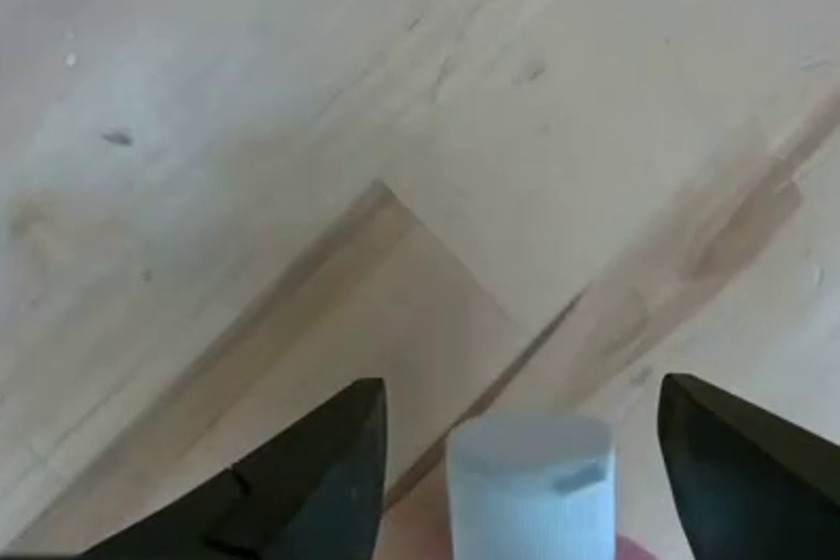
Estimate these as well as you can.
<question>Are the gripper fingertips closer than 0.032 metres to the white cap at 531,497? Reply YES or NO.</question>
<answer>YES.</answer>
